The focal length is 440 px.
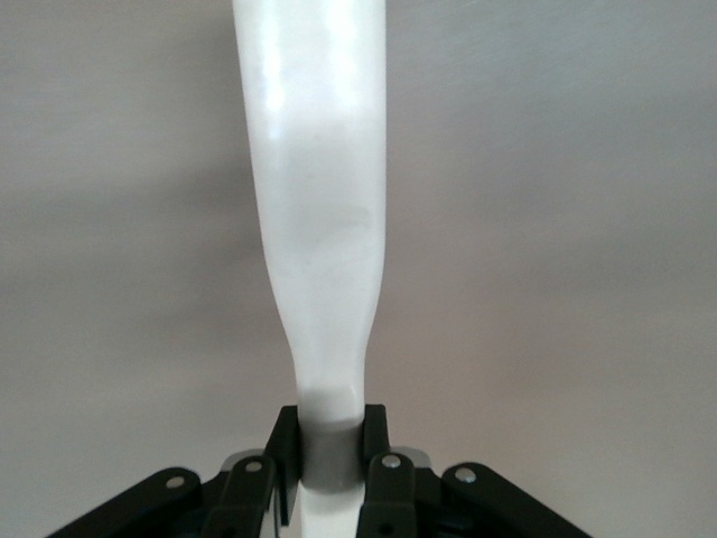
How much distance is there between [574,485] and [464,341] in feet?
0.61

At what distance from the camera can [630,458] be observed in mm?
380

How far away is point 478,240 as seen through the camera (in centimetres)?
31.2

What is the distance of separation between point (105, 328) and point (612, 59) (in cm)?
40.5

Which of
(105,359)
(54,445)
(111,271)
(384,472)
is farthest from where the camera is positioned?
(54,445)

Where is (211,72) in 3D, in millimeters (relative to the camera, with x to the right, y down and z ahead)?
(-95, -126, 274)

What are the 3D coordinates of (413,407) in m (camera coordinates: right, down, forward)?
(0.044, 0.114, 0.362)

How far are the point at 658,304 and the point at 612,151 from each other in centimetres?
12.6

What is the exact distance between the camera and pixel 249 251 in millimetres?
315

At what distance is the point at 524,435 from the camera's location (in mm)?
372

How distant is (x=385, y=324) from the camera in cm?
33.4

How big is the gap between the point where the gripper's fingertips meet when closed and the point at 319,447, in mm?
9

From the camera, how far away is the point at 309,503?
0.520 feet

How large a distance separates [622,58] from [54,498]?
57.3cm

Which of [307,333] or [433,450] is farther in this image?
[433,450]

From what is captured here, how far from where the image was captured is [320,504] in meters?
0.16

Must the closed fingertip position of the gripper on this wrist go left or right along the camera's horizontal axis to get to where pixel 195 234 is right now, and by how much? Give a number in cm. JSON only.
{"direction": "left", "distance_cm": 10.8}

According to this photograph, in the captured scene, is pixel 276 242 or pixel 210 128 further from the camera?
pixel 210 128

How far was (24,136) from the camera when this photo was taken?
286mm

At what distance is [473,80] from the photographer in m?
0.28

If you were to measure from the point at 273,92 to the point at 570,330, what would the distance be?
0.981 ft

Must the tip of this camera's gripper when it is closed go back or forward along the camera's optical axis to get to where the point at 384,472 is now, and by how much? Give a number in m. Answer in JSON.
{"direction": "back", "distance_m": 0.051}

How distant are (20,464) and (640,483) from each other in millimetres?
555

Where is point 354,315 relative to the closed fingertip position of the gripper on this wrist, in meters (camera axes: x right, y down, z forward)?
(0.008, -0.044, -0.014)

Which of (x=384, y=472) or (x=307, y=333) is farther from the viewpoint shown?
(x=307, y=333)

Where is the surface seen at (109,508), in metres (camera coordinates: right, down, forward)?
(-0.058, 0.055, 0.099)

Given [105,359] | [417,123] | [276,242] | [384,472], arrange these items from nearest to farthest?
[384,472]
[276,242]
[417,123]
[105,359]
